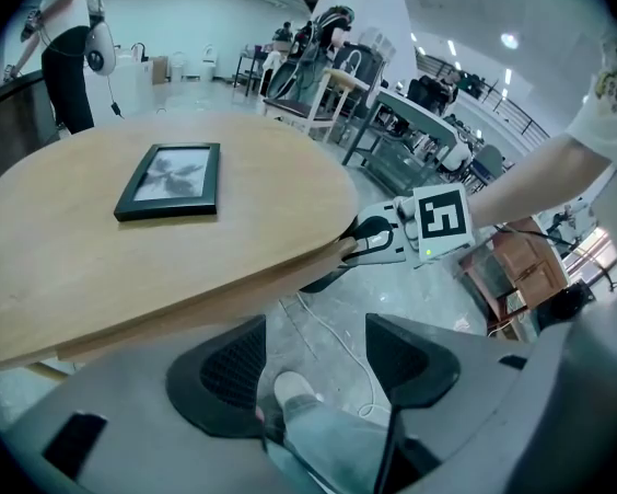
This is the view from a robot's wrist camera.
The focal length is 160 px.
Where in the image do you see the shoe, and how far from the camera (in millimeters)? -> (292, 388), 404 millimeters
